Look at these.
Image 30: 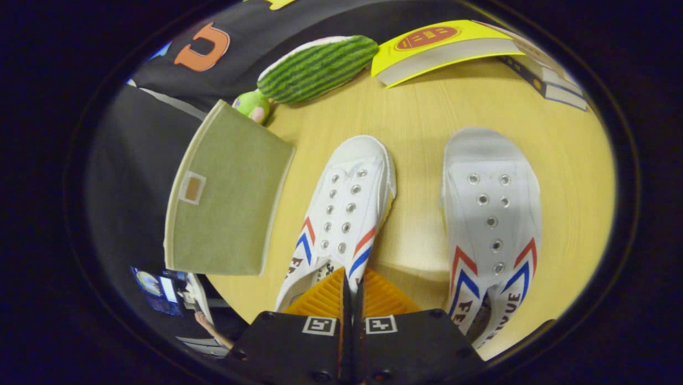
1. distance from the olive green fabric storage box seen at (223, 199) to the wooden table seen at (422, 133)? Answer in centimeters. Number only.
27.1
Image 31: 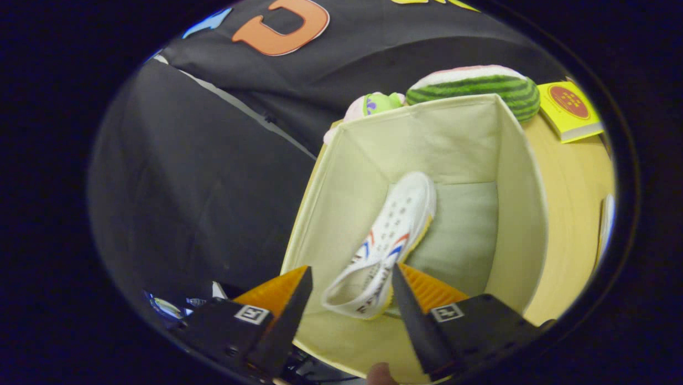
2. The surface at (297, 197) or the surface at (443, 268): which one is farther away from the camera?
surface at (297, 197)
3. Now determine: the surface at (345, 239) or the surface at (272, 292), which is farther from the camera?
surface at (345, 239)
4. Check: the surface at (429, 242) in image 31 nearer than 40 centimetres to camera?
Yes
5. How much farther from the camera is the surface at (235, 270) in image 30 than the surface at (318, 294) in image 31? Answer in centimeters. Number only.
4.7
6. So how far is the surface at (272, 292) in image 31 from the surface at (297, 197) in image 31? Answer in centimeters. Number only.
72.4
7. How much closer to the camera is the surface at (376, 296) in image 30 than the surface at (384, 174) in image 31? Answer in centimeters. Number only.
17.6
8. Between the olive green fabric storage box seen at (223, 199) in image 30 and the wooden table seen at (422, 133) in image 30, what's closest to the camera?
wooden table
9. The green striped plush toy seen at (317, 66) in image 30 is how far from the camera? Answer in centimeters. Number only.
23.6
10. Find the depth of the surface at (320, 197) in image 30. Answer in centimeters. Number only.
17.4
